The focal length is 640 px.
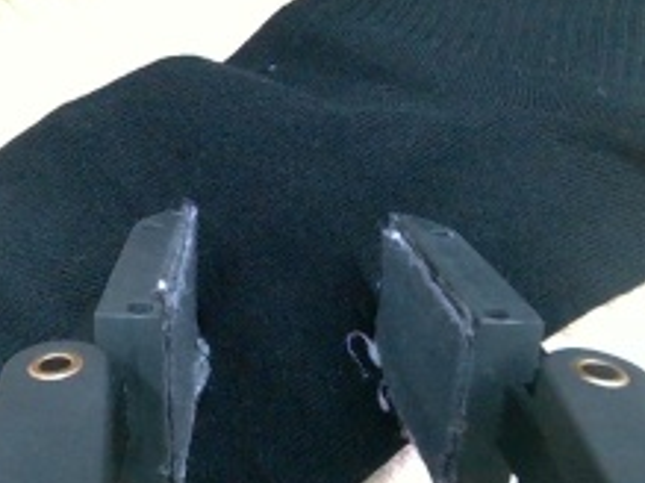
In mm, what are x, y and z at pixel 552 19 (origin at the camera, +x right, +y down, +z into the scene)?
(50, -49, 149)

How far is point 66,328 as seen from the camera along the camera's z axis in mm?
98

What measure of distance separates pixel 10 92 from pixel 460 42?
99 mm

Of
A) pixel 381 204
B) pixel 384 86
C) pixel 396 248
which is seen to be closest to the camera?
pixel 396 248

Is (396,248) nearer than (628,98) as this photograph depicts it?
Yes

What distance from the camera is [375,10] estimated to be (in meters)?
0.146

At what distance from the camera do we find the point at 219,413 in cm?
9.1

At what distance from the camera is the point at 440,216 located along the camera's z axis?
114 millimetres

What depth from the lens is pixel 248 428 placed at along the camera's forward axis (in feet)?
0.298

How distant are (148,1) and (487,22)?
0.261ft

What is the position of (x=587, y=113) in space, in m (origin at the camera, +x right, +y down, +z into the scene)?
(0.050, -0.025, 0.130)

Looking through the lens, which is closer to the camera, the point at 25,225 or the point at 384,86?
the point at 25,225

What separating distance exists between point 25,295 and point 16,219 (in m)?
0.016

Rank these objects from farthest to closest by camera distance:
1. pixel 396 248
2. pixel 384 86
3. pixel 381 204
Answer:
pixel 384 86 > pixel 381 204 > pixel 396 248

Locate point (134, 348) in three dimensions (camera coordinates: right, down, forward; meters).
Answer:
(-0.020, 0.011, 0.065)

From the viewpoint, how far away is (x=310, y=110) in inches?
4.92

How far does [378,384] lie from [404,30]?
83mm

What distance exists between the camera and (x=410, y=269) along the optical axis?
0.083 meters

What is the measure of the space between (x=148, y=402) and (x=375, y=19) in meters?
0.107

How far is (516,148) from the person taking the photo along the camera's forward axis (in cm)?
12.4

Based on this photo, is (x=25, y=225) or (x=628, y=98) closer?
(x=25, y=225)

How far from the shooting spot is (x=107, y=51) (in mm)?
143

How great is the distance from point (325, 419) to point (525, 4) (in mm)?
107
